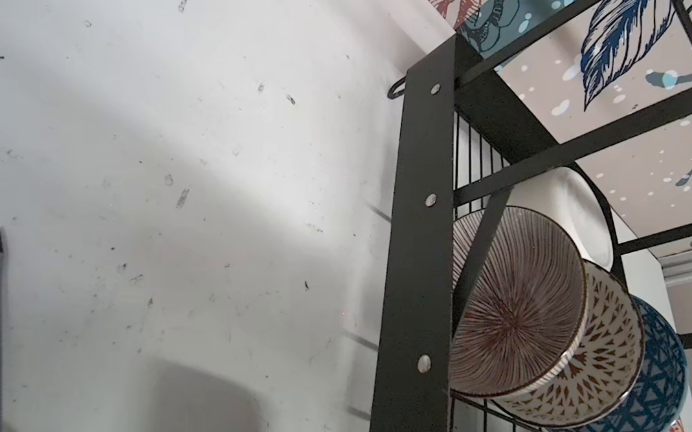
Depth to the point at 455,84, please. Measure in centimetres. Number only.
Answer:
31.2
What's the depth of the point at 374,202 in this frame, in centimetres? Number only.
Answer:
32.6
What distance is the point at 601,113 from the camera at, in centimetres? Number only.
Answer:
63.8
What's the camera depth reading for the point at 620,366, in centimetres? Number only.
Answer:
28.2
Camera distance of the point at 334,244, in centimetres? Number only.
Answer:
28.7
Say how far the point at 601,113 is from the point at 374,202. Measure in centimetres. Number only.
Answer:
49.1
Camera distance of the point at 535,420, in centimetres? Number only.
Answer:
28.4
